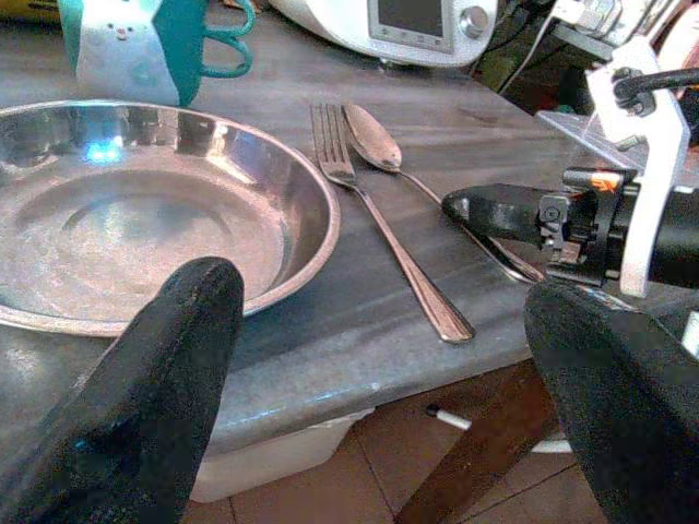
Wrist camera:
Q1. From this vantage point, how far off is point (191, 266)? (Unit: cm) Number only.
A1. 8.9

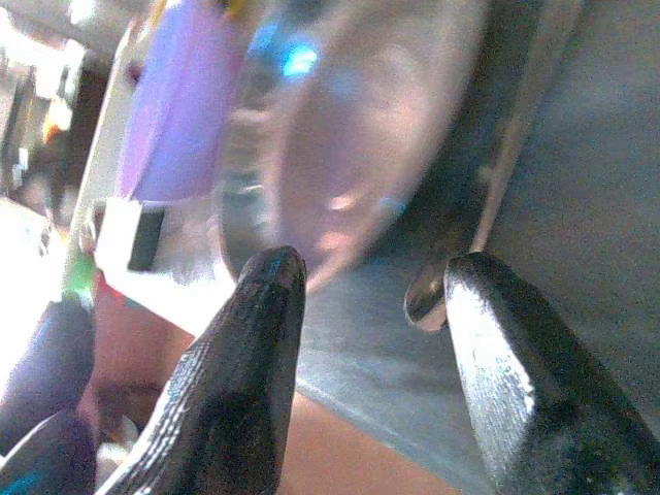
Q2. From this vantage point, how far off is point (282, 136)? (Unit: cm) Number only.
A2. 22.3

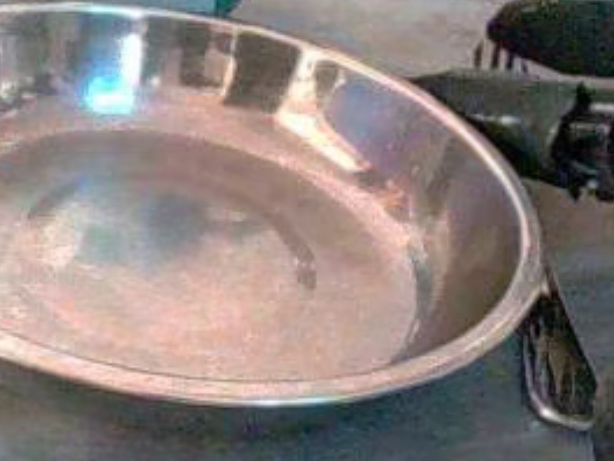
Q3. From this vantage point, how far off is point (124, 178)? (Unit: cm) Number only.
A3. 24.3

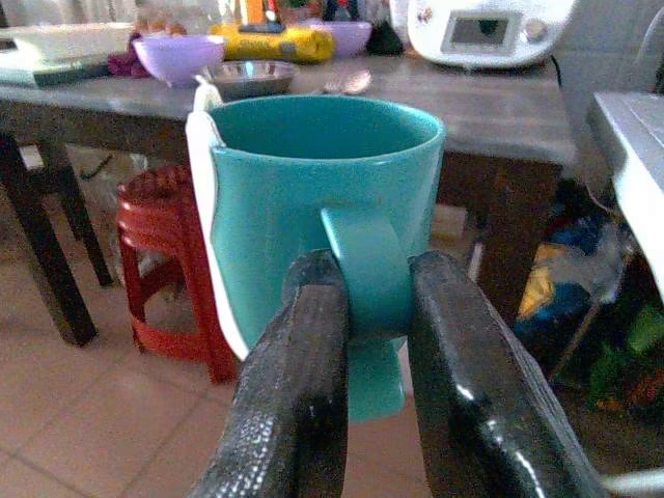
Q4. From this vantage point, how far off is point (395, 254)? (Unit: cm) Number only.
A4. 8.9

